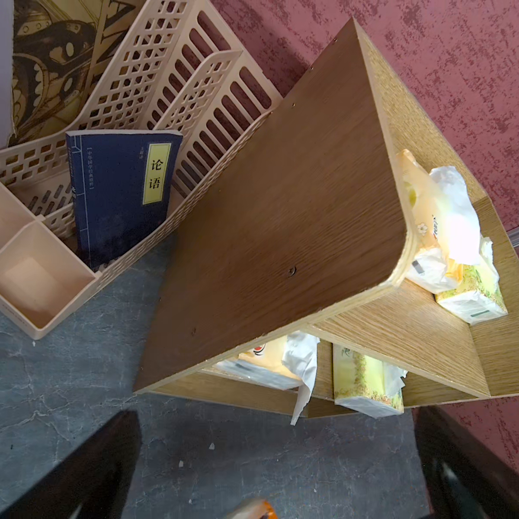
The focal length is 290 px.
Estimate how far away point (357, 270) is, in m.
0.16
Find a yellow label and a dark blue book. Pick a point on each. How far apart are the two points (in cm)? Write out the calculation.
Yellow label: pixel (159, 150), depth ≈ 38.0 cm
Dark blue book: pixel (122, 163), depth ≈ 35.4 cm
Difference in the image plane ≈ 4.2 cm
Depth difference = 38.0 - 35.4 = 2.6 cm
Distance = √(difference in the image plane² + depth difference²) = √(4.2² + 2.6²) = 4.9 cm
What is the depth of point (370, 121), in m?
0.19
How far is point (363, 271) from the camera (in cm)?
15.2
